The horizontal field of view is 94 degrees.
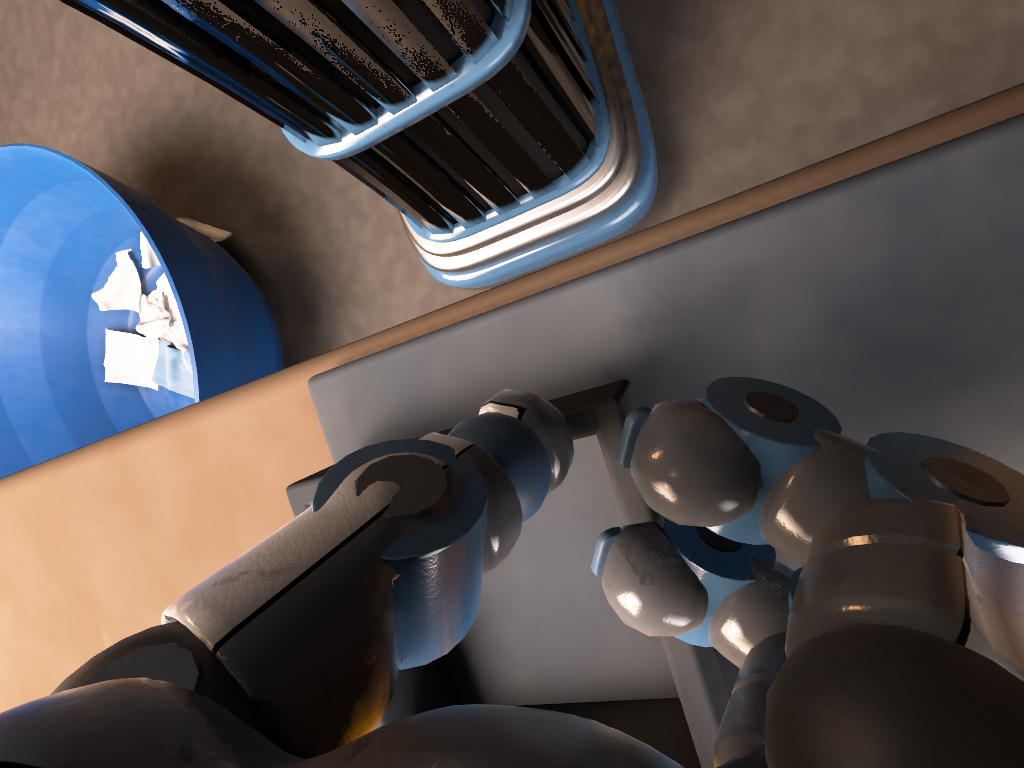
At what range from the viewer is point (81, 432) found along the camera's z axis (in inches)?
50.45

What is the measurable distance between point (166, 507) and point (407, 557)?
0.237 m

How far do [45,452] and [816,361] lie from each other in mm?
1688

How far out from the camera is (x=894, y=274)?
121mm

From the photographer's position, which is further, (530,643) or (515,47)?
(515,47)

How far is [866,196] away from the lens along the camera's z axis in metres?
0.120

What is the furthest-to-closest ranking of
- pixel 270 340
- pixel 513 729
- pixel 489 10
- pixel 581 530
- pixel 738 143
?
pixel 270 340, pixel 738 143, pixel 489 10, pixel 581 530, pixel 513 729

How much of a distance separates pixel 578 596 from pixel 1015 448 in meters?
0.124

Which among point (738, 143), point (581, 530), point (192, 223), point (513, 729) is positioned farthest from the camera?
point (192, 223)

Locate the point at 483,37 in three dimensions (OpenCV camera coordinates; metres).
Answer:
(-0.026, -0.314, 0.432)

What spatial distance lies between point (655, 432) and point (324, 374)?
0.461ft

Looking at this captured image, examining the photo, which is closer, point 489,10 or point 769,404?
point 769,404

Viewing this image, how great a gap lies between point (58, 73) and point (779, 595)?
80.08 inches

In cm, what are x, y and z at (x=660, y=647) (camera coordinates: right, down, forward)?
(4.8, 8.5, 15.4)

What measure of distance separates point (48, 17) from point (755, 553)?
6.857ft

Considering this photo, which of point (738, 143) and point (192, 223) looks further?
point (192, 223)

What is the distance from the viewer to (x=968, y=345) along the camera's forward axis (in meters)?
0.118

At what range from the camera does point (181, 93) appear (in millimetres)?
1216

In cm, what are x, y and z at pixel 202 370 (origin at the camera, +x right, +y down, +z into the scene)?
(-55.0, -2.4, 84.9)

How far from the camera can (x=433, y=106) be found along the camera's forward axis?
1.586ft

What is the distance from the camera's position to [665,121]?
88.1 centimetres

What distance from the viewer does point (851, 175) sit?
0.131 metres

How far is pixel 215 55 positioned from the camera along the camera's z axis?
36.7 cm
